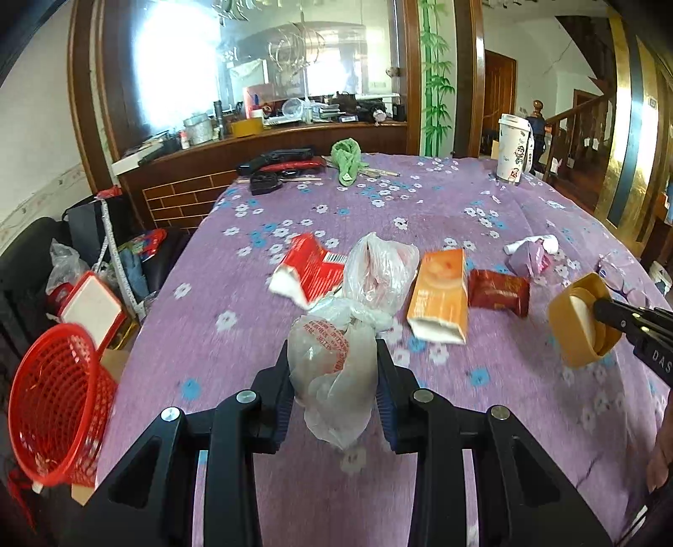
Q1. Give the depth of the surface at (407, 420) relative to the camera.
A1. The surface at (407, 420) is at a depth of 6.8 centimetres.

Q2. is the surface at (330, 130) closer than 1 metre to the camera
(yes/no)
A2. Yes.

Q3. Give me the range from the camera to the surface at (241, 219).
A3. From the lens, the surface at (241, 219) is about 40.9 centimetres away.

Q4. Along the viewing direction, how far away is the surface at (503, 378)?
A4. The camera sees the surface at (503, 378) at a depth of 17.4 centimetres.

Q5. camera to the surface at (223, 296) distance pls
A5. The surface at (223, 296) sits 27.1 centimetres from the camera.

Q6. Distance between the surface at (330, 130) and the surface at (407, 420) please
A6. The straight-line distance between the surface at (330, 130) and the surface at (407, 420) is 83.3 centimetres.

